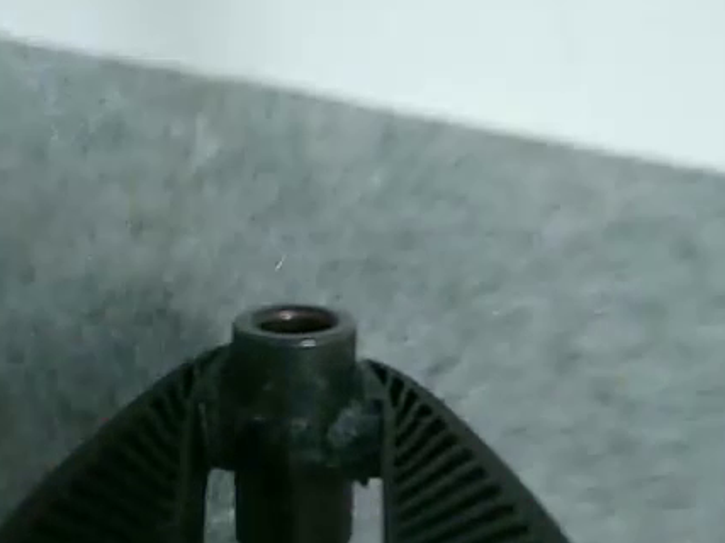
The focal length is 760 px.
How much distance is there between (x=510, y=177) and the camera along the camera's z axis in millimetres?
256

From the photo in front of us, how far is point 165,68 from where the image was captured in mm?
269

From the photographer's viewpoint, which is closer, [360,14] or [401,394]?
[401,394]

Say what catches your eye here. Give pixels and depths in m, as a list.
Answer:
- black sleeve [292,498]: 0.110 m

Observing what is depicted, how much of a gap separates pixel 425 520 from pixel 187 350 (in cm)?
12.5

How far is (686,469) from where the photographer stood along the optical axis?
0.660 feet

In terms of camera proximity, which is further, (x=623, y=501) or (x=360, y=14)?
(x=360, y=14)

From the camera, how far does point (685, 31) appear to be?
0.754 feet

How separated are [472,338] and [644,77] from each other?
0.103 metres

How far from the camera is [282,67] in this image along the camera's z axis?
0.261 m

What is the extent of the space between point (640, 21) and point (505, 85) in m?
0.045

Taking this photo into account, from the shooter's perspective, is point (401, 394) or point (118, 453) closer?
point (118, 453)

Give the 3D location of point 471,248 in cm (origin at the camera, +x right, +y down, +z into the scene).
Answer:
(3.3, -0.7, 23.6)

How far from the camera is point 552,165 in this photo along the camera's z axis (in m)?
0.262

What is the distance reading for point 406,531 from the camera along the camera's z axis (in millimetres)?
92

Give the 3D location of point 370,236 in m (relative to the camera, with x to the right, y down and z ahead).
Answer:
(0.003, -0.011, 0.235)

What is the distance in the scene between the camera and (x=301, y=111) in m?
0.264

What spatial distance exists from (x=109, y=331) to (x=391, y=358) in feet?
0.251
